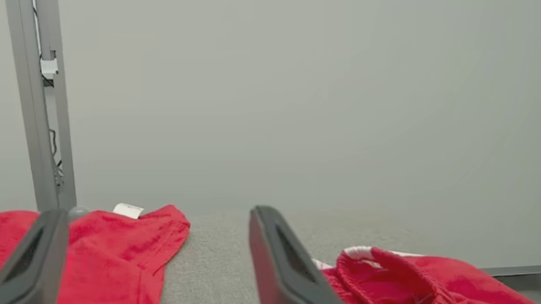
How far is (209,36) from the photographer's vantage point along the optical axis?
668 mm

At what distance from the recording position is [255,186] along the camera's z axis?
78.3cm

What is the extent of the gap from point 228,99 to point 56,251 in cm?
63.4

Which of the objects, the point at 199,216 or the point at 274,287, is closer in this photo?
the point at 274,287

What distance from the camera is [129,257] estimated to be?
0.355 meters

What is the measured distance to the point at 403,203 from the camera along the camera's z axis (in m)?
0.881

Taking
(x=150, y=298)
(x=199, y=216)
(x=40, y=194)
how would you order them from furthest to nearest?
(x=40, y=194)
(x=199, y=216)
(x=150, y=298)

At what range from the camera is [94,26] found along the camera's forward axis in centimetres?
61.0

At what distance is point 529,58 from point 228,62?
1.590 ft

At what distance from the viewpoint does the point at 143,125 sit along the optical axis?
2.251ft

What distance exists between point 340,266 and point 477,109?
589 mm

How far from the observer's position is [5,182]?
0.639 meters

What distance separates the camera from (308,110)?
759 mm

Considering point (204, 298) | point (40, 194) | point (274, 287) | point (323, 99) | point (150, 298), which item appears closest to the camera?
point (274, 287)

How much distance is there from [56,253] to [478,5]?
806 mm

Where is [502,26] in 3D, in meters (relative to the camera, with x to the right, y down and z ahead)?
(0.346, -0.193, 0.798)

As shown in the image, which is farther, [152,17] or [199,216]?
[152,17]

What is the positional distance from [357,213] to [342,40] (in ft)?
1.026

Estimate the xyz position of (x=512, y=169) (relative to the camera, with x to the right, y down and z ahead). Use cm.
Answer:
(40.9, 2.9, 91.8)

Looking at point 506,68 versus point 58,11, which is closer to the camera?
point 58,11

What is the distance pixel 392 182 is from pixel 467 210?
0.168m

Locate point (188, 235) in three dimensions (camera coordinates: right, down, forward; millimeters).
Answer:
(-76, 79, 422)

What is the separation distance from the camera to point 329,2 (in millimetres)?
705
